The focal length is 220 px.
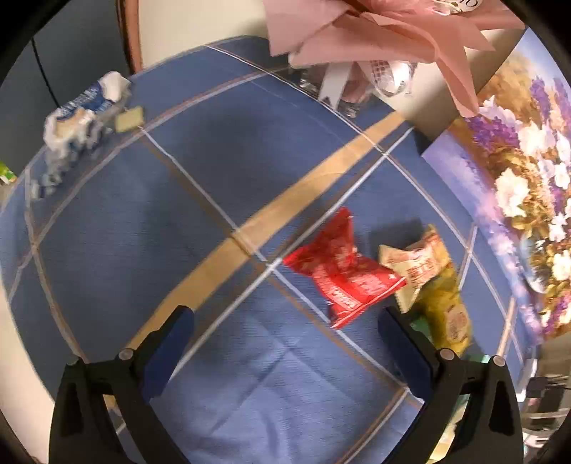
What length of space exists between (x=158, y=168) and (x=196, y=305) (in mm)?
149

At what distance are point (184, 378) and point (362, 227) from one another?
22.3 cm

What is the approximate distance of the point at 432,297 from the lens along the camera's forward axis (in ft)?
0.584

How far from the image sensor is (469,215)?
10.82 inches

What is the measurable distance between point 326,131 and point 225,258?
0.675ft

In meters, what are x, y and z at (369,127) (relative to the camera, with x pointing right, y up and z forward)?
(0.130, 0.179, 0.281)

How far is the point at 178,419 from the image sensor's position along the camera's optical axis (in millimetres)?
128

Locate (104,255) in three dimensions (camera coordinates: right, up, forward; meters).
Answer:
(-0.173, -0.010, 0.158)

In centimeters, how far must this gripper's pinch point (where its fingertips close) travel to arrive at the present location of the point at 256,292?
5.4

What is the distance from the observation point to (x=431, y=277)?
19.1 cm

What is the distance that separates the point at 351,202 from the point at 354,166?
5.4 centimetres

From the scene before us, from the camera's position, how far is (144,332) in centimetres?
14.8

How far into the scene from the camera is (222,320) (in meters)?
0.166

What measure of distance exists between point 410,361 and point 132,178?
0.898ft

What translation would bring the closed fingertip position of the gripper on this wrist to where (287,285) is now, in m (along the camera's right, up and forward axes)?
(0.003, 0.000, 0.055)

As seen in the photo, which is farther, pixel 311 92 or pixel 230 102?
pixel 311 92

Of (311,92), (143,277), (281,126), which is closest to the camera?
(143,277)

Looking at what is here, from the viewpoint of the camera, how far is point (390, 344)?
8.9cm

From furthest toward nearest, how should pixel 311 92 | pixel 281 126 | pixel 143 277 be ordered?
pixel 311 92
pixel 281 126
pixel 143 277

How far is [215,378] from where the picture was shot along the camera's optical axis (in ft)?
0.489

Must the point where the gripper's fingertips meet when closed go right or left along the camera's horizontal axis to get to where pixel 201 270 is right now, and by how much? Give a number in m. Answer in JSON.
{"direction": "left", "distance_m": 0.070}

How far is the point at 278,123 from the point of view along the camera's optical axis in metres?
0.245

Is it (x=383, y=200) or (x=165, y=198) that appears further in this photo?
(x=383, y=200)

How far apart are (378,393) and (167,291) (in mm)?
220

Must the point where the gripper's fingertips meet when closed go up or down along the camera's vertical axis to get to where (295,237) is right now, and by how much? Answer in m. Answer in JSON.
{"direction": "up", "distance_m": 0.042}

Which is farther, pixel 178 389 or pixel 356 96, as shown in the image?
pixel 356 96

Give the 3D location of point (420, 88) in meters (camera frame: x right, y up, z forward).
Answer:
(0.240, 0.277, 0.257)
